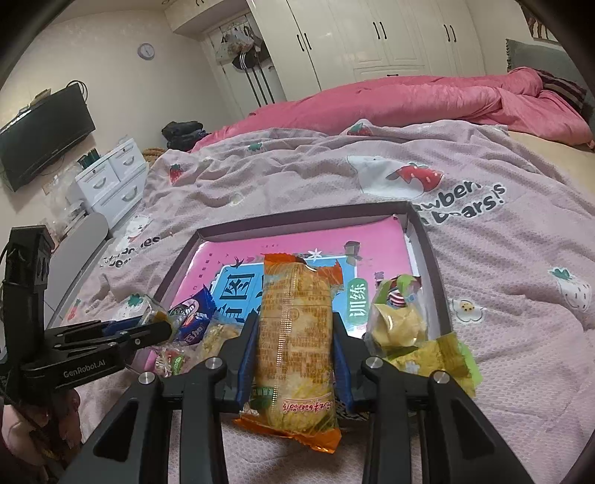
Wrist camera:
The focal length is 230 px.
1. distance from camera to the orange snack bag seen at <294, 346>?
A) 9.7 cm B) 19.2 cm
A) 9.7 cm
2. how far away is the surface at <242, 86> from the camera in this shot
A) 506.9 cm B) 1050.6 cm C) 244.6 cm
C) 244.6 cm
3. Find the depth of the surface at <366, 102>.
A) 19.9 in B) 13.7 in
A) 19.9 in
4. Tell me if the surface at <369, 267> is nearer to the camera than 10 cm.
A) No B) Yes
A) No
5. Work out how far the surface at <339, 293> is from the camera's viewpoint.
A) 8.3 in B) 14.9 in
A) 8.3 in
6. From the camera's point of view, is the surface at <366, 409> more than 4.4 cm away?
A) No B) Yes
B) Yes
